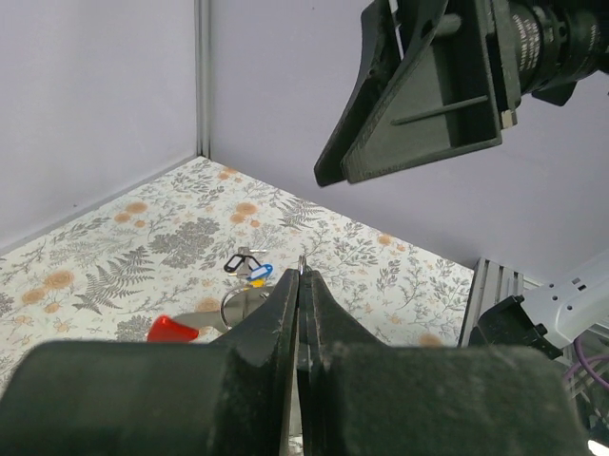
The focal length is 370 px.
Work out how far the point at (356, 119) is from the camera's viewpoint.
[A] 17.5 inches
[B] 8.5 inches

[B]

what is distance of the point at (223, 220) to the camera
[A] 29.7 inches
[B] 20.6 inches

[A]

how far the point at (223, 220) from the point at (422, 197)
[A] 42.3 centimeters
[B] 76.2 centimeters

[A]

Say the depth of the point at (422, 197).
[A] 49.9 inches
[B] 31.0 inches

[B]

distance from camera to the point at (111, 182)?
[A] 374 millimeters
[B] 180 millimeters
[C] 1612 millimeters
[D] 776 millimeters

[D]

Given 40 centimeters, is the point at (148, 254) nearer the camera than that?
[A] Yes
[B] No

[B]

